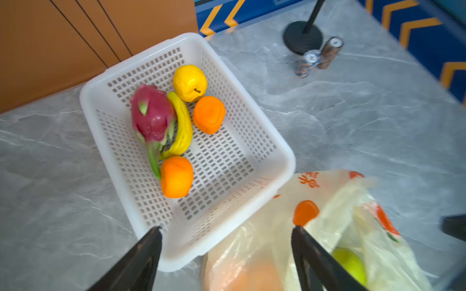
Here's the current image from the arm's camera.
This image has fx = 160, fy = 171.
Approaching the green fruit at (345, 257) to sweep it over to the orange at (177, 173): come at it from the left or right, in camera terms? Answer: Right
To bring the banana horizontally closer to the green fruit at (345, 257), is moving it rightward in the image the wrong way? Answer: No
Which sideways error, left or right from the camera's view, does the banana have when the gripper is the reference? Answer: Left
